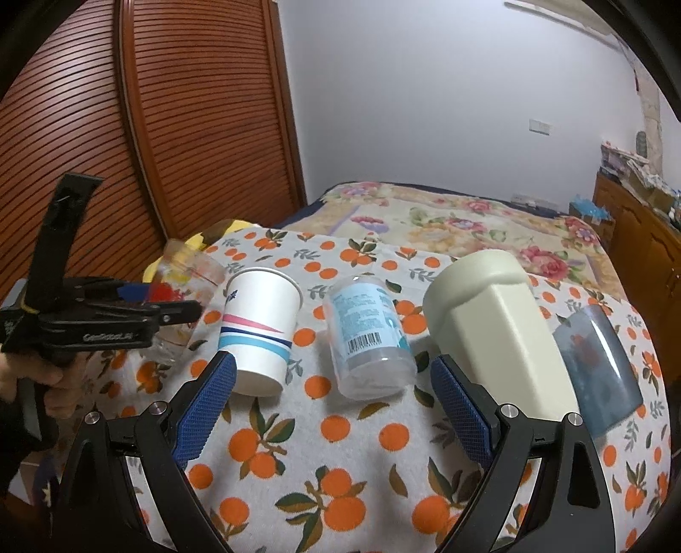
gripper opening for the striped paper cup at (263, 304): 5 centimeters
